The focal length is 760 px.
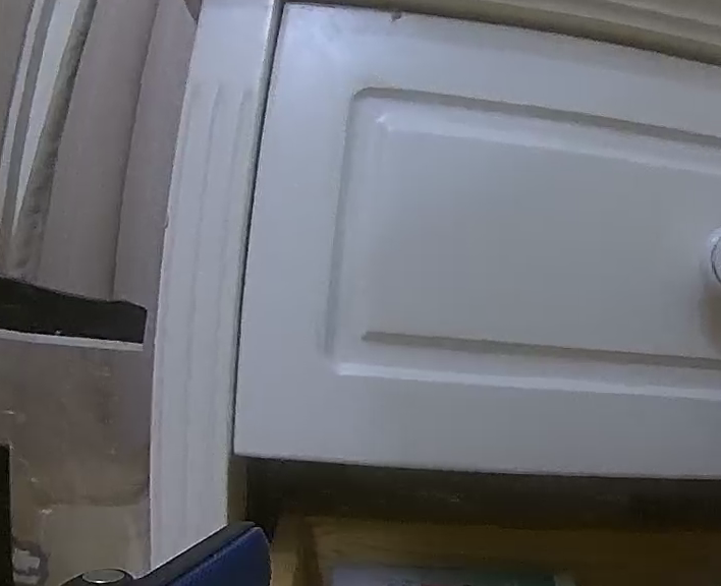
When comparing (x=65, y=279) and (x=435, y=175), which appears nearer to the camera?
(x=435, y=175)

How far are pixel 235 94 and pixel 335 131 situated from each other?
0.044 m

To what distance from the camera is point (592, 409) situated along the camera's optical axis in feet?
0.983

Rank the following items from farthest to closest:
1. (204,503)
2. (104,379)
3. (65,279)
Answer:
(65,279)
(104,379)
(204,503)

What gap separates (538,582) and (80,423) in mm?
284

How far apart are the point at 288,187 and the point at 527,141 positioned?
0.099m

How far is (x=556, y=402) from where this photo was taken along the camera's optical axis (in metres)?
0.300

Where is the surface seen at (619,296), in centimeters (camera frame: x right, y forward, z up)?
(10.7, 30.2, -0.1)

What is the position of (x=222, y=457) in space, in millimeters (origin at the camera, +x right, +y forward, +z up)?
(-56, 294, -64)

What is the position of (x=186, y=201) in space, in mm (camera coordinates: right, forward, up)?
(-70, 298, 36)

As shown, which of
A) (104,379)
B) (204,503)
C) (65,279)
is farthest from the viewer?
(65,279)

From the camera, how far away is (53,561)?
44.6cm

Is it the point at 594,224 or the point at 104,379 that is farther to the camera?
the point at 104,379

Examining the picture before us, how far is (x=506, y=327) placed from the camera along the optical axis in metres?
0.302

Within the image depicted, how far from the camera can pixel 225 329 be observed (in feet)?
0.973

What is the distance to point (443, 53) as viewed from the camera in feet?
1.005

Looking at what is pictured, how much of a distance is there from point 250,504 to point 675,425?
204 millimetres

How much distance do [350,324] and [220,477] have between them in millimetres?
80

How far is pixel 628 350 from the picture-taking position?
0.987 feet

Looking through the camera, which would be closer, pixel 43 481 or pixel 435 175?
pixel 435 175

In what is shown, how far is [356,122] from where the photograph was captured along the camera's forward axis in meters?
0.305

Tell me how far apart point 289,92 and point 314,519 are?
0.242 meters

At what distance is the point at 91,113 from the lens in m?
0.762
